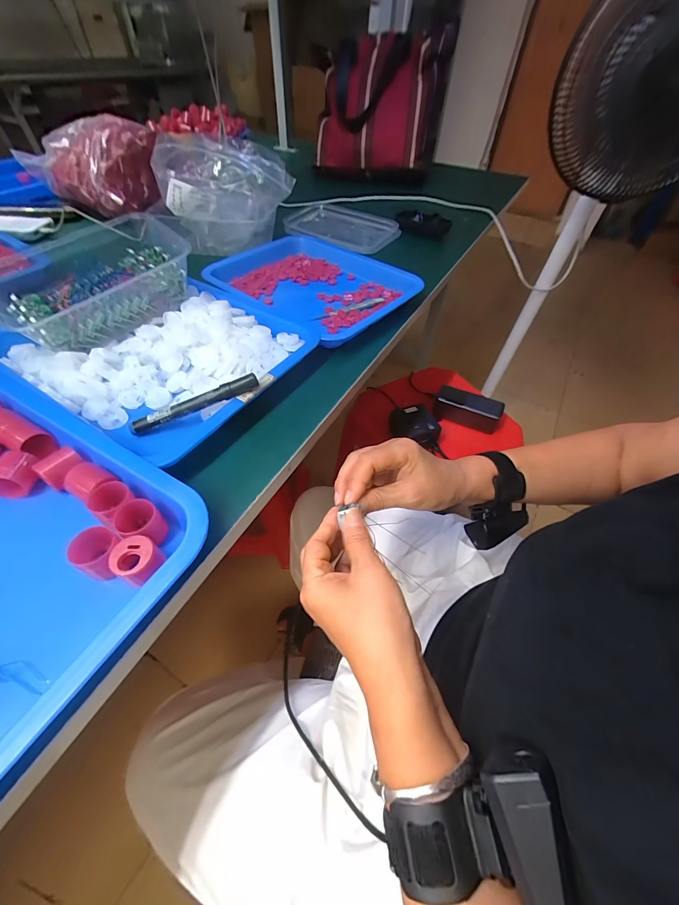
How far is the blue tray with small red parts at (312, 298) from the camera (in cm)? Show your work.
Opposite edges: (201, 274), (423, 287)
Physical size across the line of sight ≈ 33.6 cm
Size in pixels = √((423 - 201)² + (287 - 274)²) = 222 px
Focal length ≈ 340 px
Distance from the camera = focal length × physical size / size in pixels = 340 × 33.6 / 222 = 51.5 cm
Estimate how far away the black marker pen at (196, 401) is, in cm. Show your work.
Opposite edges: (131, 429), (258, 379)
Physical size across the line of sight ≈ 13.3 cm
Size in pixels = √((258 - 131)² + (429 - 379)²) = 136 px
Distance from the camera = focal length × physical size / size in pixels = 340 × 13.3 / 136 = 33.2 cm
